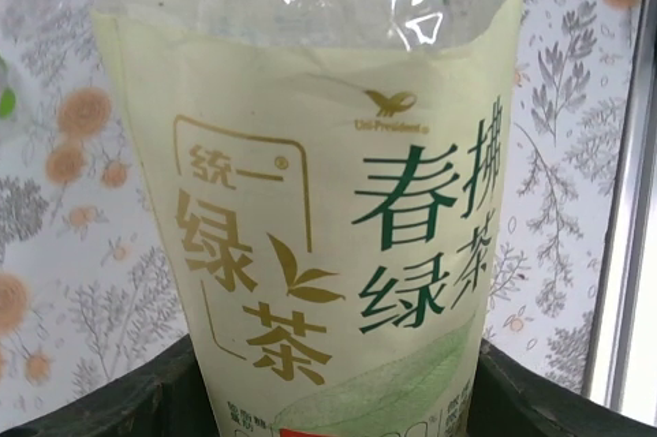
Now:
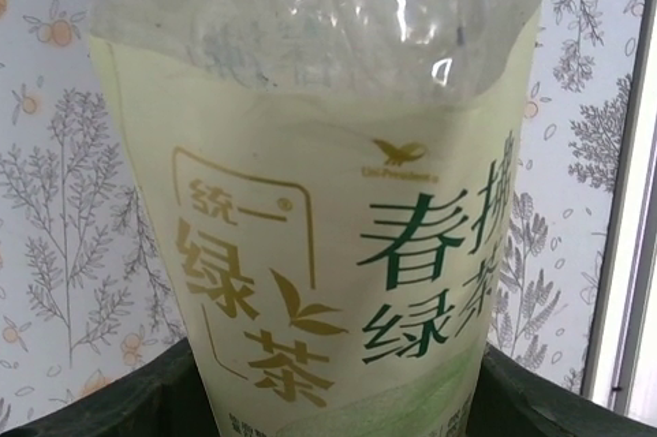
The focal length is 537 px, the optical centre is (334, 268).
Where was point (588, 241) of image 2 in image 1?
hidden
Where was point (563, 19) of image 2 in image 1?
[543, 262]
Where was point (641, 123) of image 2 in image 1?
[600, 347]
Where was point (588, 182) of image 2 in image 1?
hidden
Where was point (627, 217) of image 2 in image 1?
hidden
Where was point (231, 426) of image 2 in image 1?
on the gripper
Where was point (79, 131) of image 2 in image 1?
[154, 280]
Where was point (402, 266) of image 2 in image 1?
moved
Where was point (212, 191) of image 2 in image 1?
moved
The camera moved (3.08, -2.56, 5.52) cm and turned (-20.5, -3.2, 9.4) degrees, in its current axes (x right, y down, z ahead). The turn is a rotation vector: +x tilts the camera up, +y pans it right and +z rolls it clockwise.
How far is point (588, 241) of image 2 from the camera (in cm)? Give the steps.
Match in image 1: hidden, so can't triangulate
Estimated depth: about 26.1 cm
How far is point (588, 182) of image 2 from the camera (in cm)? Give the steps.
Match in image 1: hidden, so can't triangulate
Estimated depth: about 25.7 cm
